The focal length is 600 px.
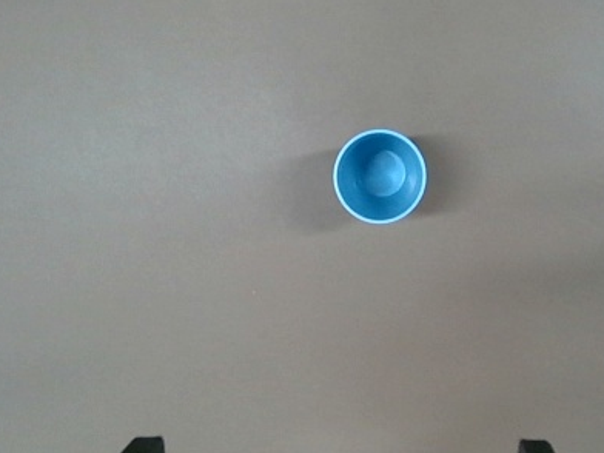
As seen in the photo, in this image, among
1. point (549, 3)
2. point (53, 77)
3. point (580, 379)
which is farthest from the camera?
point (53, 77)

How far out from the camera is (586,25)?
55.1 cm

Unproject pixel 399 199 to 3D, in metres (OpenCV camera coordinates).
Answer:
(0.090, -0.024, 0.540)

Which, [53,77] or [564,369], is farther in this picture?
[53,77]

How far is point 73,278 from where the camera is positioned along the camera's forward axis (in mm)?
653

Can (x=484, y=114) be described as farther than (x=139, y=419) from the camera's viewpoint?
No

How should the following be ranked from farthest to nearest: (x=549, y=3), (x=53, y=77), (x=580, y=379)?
(x=53, y=77), (x=580, y=379), (x=549, y=3)

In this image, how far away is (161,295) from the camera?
642 millimetres

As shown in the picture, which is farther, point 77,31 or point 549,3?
point 77,31

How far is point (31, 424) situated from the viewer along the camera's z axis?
2.229ft

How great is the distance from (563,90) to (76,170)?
19.41 inches

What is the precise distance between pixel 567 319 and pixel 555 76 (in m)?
0.246

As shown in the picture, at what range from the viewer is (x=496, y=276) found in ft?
1.938

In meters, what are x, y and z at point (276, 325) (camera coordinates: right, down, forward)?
(-0.025, 0.104, 0.629)

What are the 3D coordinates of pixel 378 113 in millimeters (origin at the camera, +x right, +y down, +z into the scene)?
(76, -111, 589)

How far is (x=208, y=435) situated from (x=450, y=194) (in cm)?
36.4

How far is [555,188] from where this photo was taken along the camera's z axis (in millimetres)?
573

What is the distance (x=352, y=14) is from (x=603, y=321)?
400mm

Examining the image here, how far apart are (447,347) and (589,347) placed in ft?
0.487

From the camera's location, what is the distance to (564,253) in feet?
1.897

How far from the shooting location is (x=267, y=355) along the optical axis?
0.634 metres

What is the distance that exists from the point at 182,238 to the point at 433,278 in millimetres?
260

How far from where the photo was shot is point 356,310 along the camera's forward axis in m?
0.615
